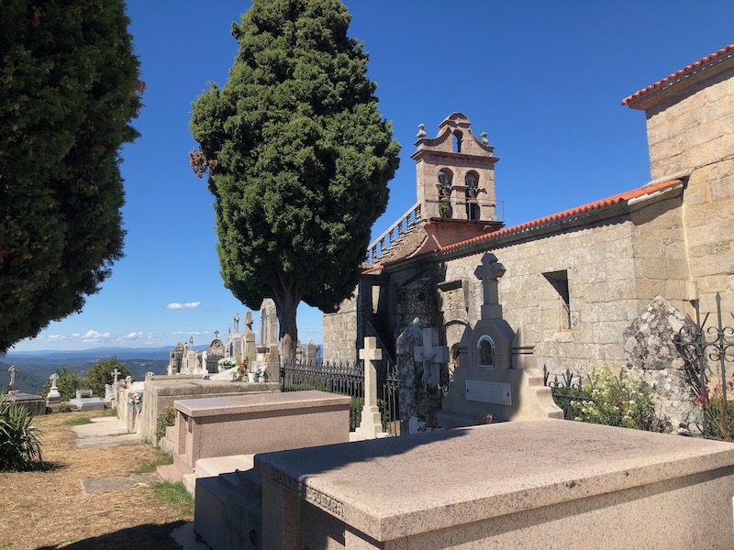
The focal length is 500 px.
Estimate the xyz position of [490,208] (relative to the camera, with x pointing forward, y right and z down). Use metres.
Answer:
(23.91, 5.84, -3.15)

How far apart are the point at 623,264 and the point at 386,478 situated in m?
9.66

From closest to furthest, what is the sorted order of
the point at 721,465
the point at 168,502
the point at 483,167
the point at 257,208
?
the point at 721,465, the point at 168,502, the point at 257,208, the point at 483,167

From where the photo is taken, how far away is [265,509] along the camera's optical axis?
346cm

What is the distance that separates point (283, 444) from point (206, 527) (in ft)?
7.62

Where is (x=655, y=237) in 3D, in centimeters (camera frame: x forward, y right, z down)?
(1090, 623, -80)

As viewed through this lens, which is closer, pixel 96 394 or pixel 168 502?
pixel 168 502

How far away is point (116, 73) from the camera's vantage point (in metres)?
3.73

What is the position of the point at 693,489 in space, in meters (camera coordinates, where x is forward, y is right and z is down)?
(3.45, 2.23, 1.47)

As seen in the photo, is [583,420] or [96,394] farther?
[96,394]

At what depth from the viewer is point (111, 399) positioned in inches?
766

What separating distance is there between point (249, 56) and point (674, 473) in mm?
17654

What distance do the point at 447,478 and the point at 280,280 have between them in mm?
14492

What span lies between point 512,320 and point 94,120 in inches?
471

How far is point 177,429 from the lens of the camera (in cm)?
794

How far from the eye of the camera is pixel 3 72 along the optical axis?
9.69 feet

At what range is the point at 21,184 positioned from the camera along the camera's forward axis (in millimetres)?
3121

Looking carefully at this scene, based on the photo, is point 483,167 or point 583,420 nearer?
point 583,420

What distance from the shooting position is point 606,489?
2924 millimetres

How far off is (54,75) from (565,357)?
1151cm

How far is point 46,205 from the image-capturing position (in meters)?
3.25

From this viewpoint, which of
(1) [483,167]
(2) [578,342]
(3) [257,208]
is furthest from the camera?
(1) [483,167]

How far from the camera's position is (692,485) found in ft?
11.3
